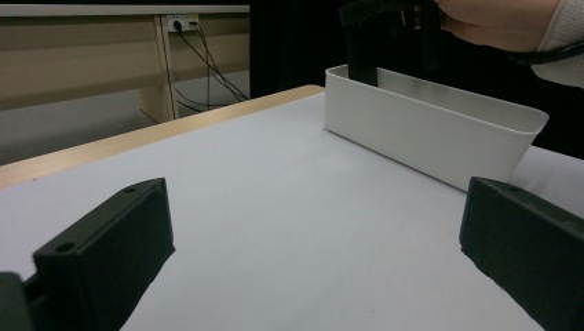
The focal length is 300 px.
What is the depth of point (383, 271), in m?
0.268
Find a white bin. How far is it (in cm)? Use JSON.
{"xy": [459, 134], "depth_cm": 34.6}
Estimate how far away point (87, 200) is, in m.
0.316
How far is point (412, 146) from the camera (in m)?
0.395
